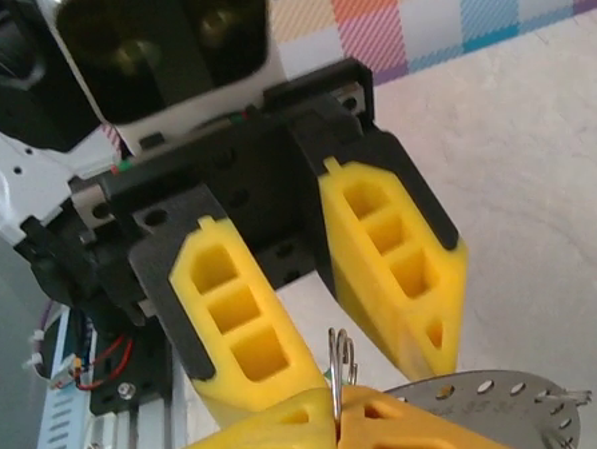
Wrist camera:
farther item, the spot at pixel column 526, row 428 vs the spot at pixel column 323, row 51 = The spot at pixel column 323, row 51
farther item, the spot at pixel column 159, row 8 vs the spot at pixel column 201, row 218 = The spot at pixel column 201, row 218
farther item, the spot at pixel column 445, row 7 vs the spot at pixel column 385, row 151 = The spot at pixel column 445, row 7
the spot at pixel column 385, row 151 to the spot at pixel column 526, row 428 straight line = 0.076 meters
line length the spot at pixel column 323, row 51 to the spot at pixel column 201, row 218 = 0.631 meters
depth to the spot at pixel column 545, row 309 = 0.397 meters
